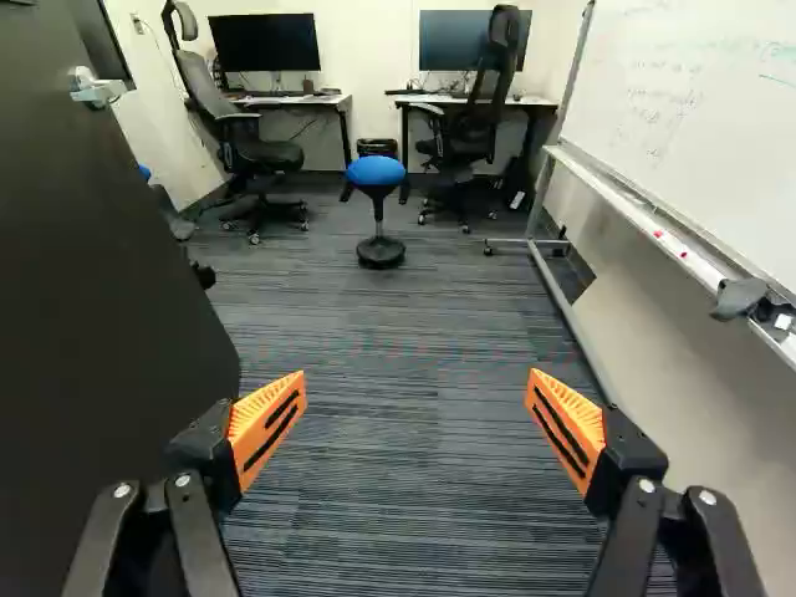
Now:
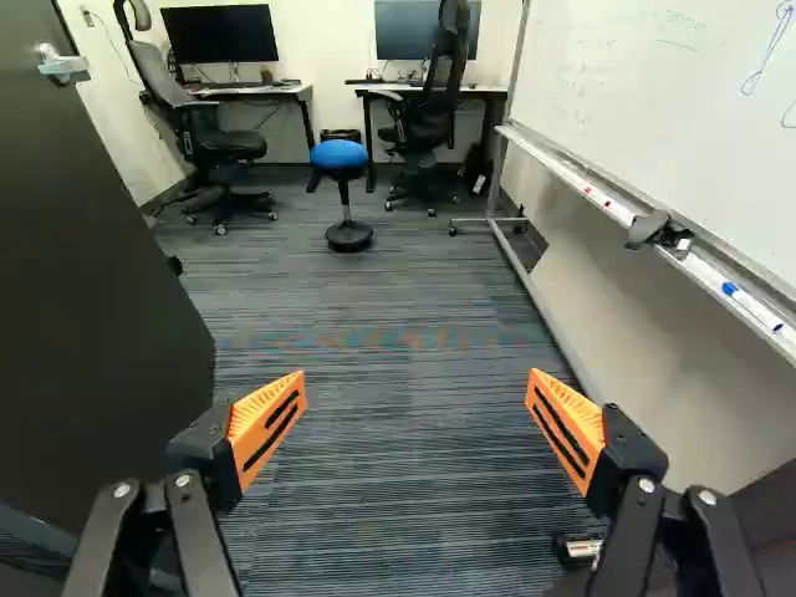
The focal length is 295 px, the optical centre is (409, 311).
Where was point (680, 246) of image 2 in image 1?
[779, 324]
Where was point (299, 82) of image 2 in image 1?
[339, 92]
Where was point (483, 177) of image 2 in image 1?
[522, 192]
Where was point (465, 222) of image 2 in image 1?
[502, 242]
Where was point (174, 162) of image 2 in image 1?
[214, 168]
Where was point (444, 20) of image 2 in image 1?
[494, 32]
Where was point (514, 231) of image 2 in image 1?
[553, 254]
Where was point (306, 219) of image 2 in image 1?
[338, 231]
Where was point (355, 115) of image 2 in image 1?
[393, 125]
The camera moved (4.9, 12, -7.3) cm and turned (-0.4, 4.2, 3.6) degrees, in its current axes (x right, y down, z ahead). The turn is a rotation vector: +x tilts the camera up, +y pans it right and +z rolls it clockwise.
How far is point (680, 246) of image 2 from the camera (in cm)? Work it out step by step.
In image 1: (779, 324)
Lens distortion: too large to triangulate
Estimated depth ~ 65.3 cm
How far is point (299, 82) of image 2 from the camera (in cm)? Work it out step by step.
In image 1: (339, 92)
Lens distortion: small
Without the rotation = (339, 92) rotated by (0.4, -4.2, -3.6) degrees = (301, 90)
Parallax in y = 90 - 82 = 8 px, too small to triangulate
Estimated depth ~ 256.0 cm
